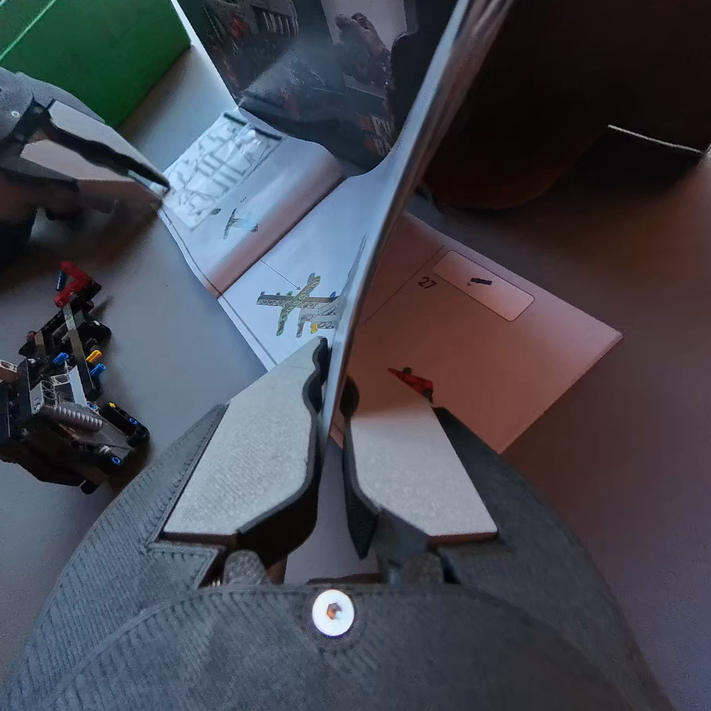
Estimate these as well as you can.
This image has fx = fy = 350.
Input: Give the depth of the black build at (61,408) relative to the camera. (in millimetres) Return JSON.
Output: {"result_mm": 171}
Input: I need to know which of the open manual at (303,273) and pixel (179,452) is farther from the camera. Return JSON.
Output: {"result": "open manual at (303,273)"}
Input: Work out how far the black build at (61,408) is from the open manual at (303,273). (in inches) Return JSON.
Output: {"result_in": 6.2}
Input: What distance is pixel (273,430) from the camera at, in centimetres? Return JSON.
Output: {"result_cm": 8.5}
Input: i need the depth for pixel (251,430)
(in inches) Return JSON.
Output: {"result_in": 3.3}
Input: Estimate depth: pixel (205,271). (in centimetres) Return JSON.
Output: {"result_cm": 25.9}
